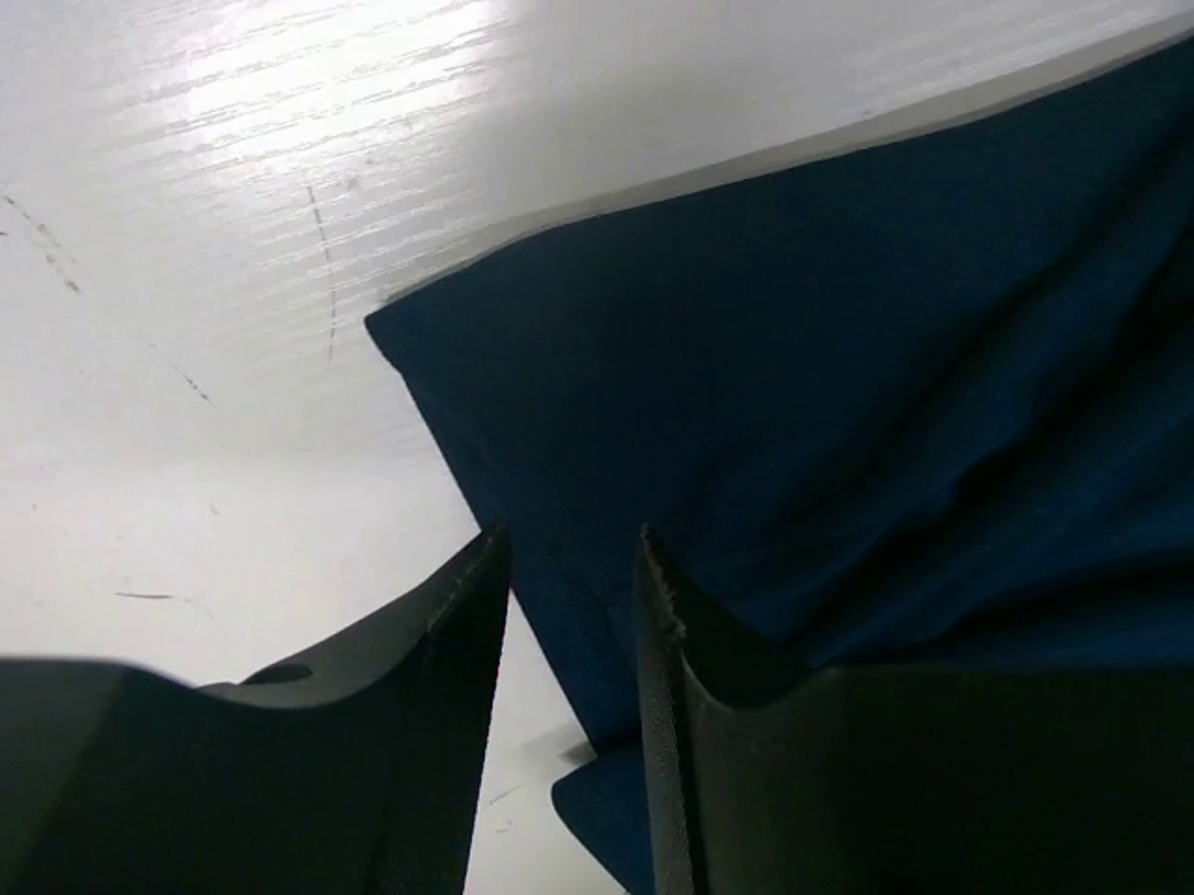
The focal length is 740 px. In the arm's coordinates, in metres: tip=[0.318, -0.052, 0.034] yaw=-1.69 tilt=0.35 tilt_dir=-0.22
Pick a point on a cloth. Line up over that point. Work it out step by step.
Cloth: pixel (881, 381)
Where the gripper would land: (567, 469)
Offset right in the picture ~ 0.069 m
Offset up in the picture ~ 0.023 m
Picture right, in the arm's axes = (cos(yaw), sin(yaw)) = (cos(-1.69), sin(-1.69)) = (-0.119, -0.993)
Picture up, in the arm's axes = (-sin(yaw), cos(yaw)) = (0.993, -0.119)
Move = offset right * picture right + offset up * picture up = 0.069 * (-0.119, -0.993) + 0.023 * (0.993, -0.119) = (0.015, -0.071) m
Target = tip + move = (0.318, -0.052) + (0.015, -0.071) = (0.333, -0.123) m
Distance to move = sqrt(0.015**2 + (-0.071)**2) = 0.073 m
Already lined up (within 0.02 m)? 0.073 >= 0.02, so no
